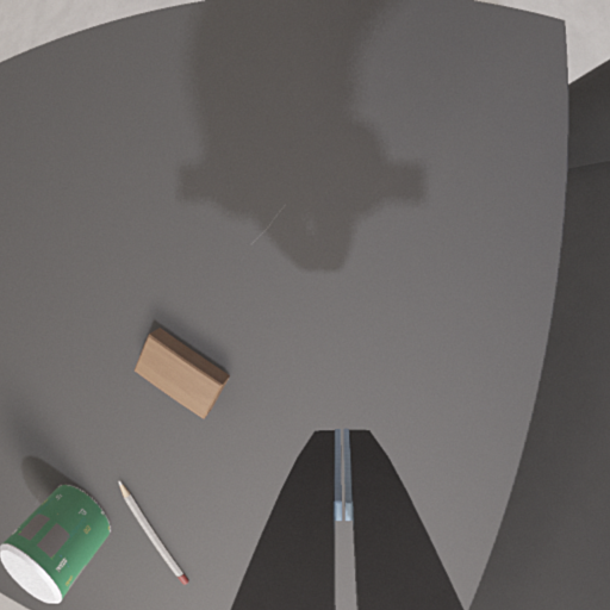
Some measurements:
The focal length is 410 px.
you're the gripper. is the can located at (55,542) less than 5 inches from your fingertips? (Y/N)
N
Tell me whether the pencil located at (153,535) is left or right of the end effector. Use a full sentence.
To reach the pencil located at (153,535), the hand has to go left.
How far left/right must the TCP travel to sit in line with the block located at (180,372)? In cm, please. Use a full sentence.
The lateral offset of the block located at (180,372) from the gripper fingertips is 11.1 centimetres to the left.
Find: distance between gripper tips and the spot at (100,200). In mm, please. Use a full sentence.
The Euclidean distance from the gripper fingertips to the spot at (100,200) is 249 millimetres.
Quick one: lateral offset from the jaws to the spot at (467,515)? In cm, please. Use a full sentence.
The arm's lateral step to align the jaws with the spot at (467,515) is 10.3 centimetres to the right.
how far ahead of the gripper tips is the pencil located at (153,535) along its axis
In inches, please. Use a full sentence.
Along the gripper's pointing direction, the pencil located at (153,535) lies ahead of the fingertips by 4.8 inches.
